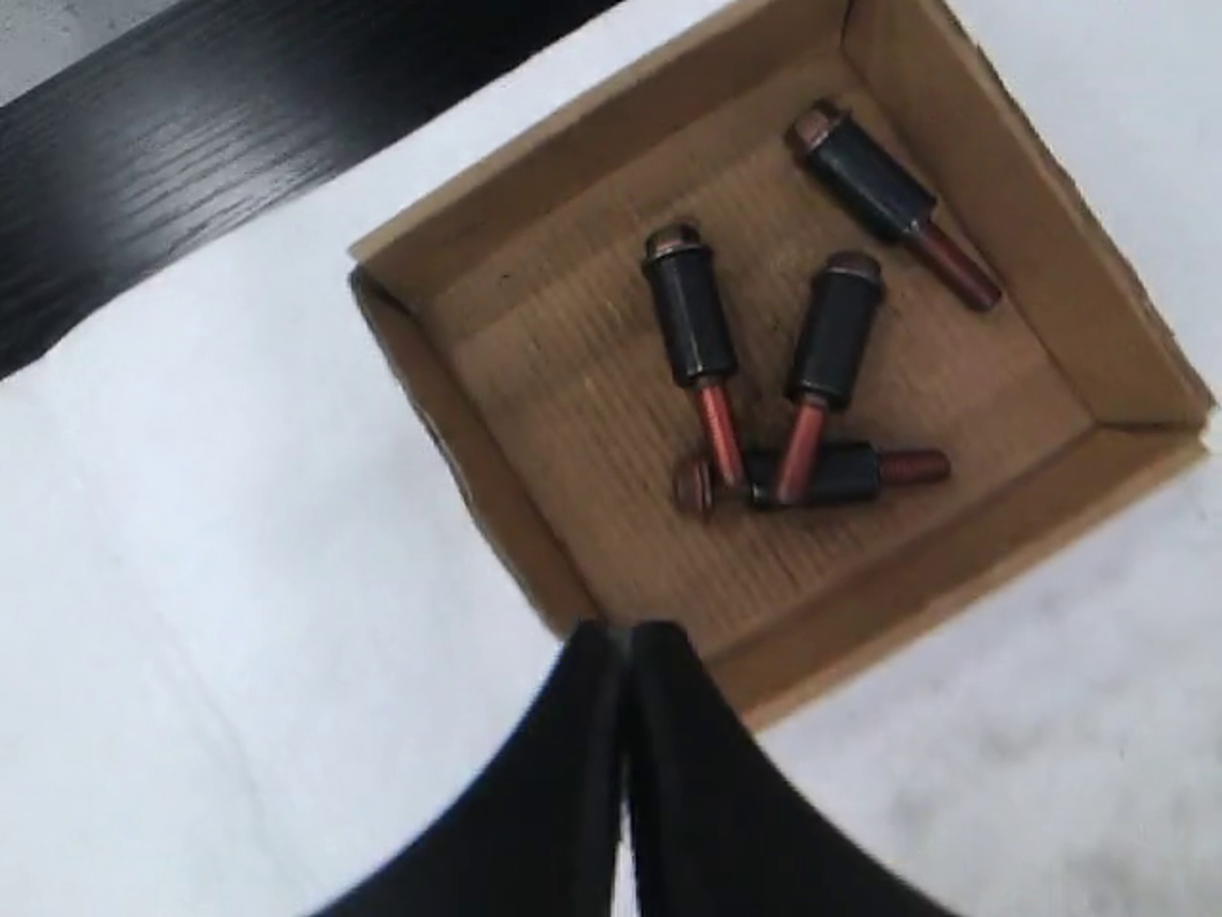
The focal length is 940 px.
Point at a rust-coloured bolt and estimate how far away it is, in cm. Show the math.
Location: (875, 190)
Endpoints: (801, 117), (996, 303)
Size in pixels = sqrt((996 - 801)**2 + (303 - 117)**2) = 269 px
Actual size ~ 7.2 cm
Depth = focal length * actual size / size in pixels = 940 * 7.2 / 269 = 25.2 cm
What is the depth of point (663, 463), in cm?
26.2
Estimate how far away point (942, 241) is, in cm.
25.2
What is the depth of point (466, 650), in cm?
26.3
